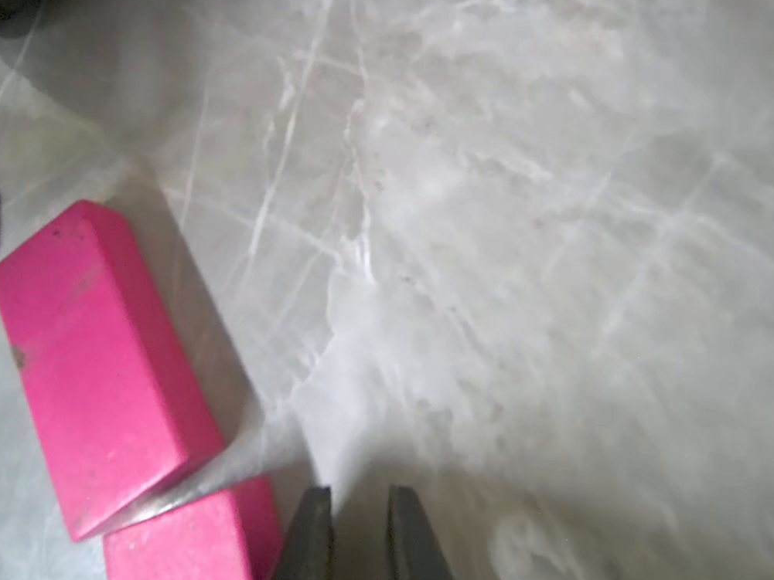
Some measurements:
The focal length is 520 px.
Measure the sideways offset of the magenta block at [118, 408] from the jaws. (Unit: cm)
4.8 centimetres to the left.
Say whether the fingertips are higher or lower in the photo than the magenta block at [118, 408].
Lower.
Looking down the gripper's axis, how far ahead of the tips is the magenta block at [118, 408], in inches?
Around 0.6 inches.
